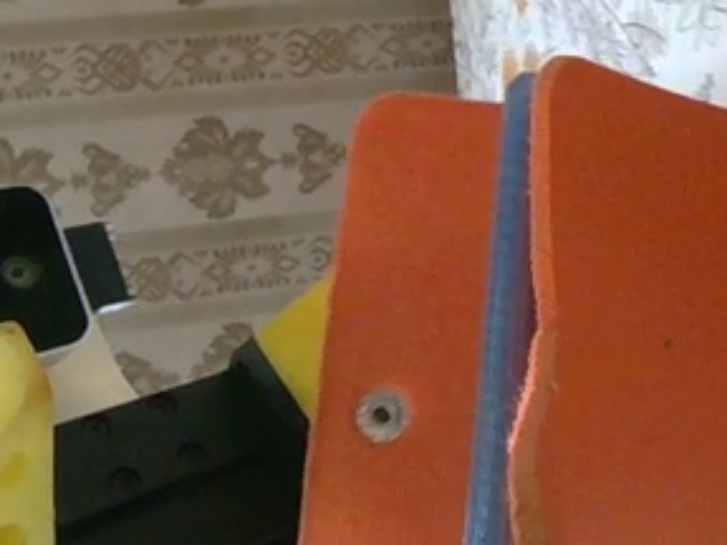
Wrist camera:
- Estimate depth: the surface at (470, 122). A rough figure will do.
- Approximately 12 cm
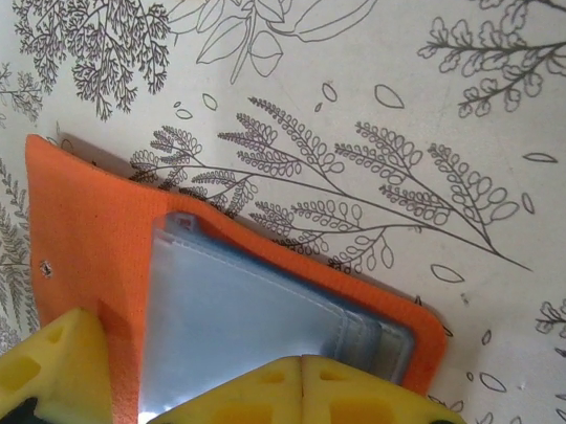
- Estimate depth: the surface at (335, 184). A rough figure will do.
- Approximately 9 cm
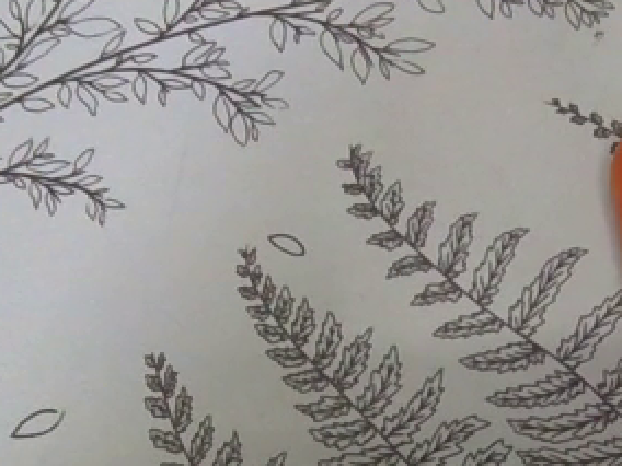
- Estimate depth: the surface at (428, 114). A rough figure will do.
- Approximately 12 cm
